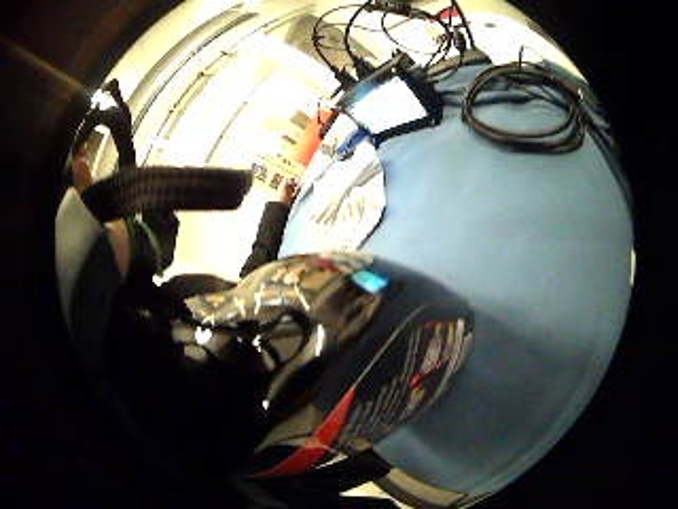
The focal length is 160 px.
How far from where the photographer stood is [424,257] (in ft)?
0.455

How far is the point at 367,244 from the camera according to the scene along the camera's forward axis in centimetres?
19.7

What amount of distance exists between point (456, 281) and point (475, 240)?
36mm

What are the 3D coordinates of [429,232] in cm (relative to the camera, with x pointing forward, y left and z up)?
(14.4, -8.0, 1.1)

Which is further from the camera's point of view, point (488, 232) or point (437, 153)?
point (437, 153)

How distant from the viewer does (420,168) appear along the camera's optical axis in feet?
0.585

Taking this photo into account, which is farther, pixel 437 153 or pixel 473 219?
pixel 437 153

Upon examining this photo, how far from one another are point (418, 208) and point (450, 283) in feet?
0.275

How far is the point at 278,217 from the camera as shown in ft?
1.824

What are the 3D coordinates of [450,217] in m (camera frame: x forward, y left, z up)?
(0.131, -0.096, 0.024)

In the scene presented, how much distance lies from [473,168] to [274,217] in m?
0.569

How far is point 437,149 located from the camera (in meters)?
0.166

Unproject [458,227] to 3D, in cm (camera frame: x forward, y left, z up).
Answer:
(12.2, -9.8, 1.4)

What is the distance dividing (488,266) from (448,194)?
0.080 meters

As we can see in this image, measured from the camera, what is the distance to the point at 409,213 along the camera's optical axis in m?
0.169

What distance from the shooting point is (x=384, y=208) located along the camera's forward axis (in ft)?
0.648

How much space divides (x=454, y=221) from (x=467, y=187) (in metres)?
0.037

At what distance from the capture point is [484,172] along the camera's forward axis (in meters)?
0.113

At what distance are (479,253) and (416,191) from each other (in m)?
0.099

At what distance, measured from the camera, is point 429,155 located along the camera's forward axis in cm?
17.3
